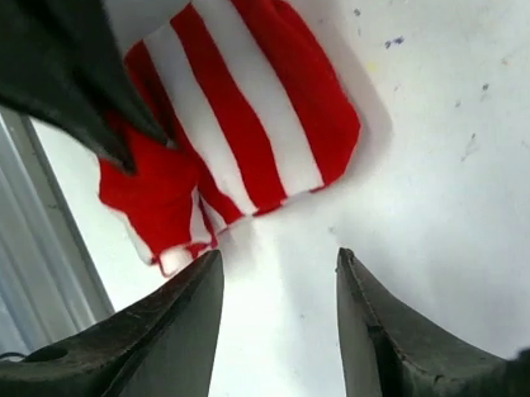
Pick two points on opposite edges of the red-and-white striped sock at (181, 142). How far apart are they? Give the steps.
True size: about 10.2 cm
Opposite edges: (102, 198), (319, 47)
Size in pixels = sqrt((319 - 102)^2 + (198 - 47)^2) = 264 px
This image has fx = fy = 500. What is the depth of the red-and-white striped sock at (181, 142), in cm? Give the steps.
Depth = focal length * true size / size in pixels = 500 * 10.2 / 264 = 19.3 cm
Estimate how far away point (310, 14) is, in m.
0.174
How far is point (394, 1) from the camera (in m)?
0.162
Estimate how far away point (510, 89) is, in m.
0.157
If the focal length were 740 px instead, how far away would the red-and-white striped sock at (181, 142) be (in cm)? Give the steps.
Depth = focal length * true size / size in pixels = 740 * 10.2 / 264 = 28.6 cm
